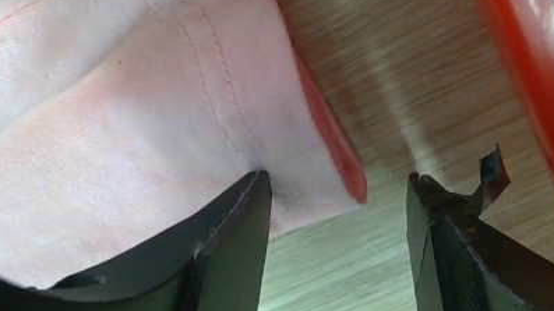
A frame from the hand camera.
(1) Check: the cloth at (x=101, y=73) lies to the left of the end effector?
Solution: Yep.
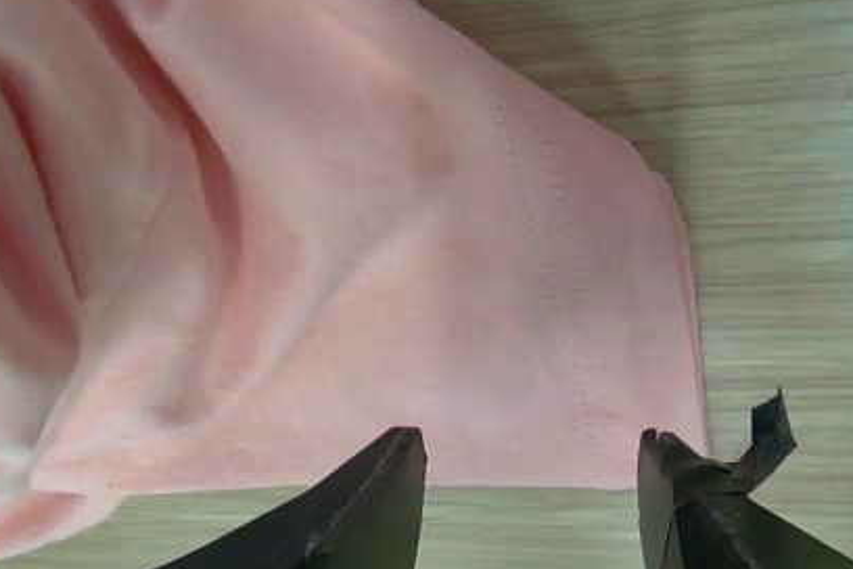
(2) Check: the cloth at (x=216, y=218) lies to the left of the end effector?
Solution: Yep.
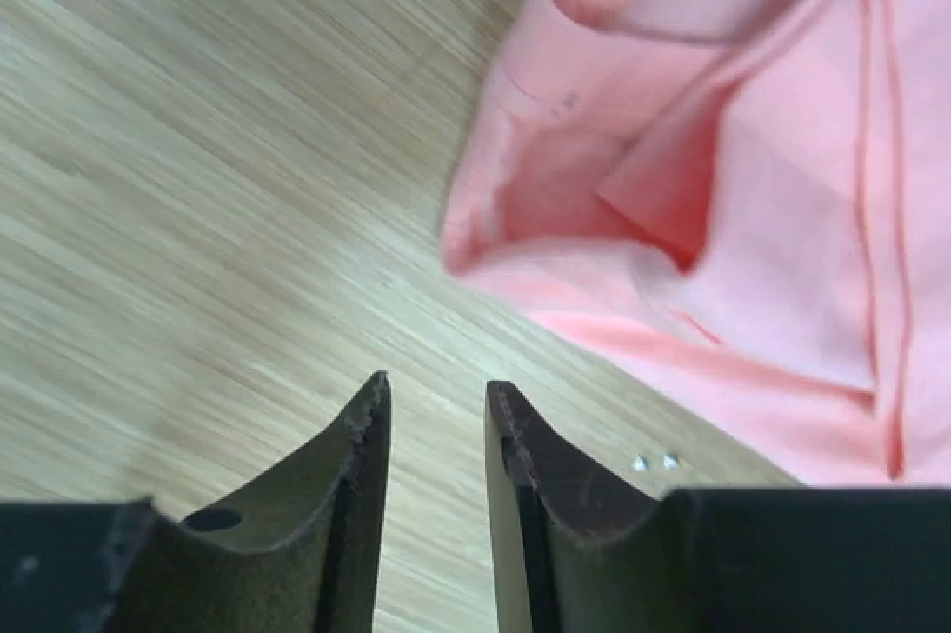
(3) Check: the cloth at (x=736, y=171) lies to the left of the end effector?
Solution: Nope.
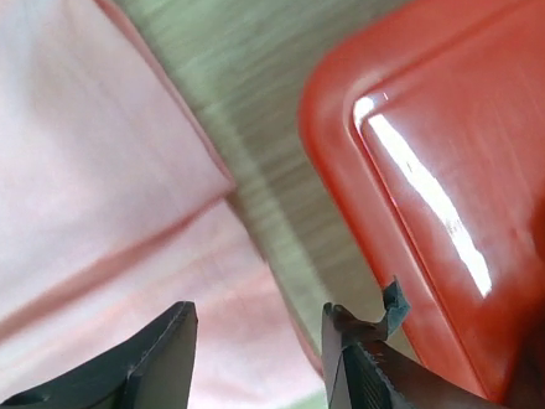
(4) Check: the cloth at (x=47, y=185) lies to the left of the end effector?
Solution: Yep.
